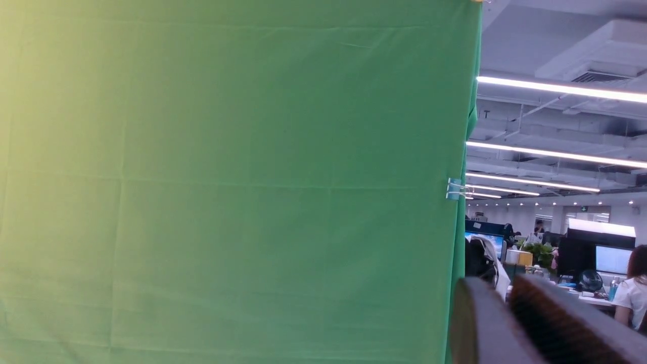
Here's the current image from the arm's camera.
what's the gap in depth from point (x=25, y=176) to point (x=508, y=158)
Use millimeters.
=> 5419 millimeters
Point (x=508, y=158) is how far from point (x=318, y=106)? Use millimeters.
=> 5928 millimeters
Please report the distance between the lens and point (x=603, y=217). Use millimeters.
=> 5975 millimeters
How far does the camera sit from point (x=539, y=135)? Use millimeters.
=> 5985 millimeters
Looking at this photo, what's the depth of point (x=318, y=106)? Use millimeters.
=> 656 millimeters
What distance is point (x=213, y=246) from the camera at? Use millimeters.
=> 672 millimeters
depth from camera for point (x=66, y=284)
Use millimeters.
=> 680 millimeters
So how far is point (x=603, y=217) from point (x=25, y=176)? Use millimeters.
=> 6625 millimeters
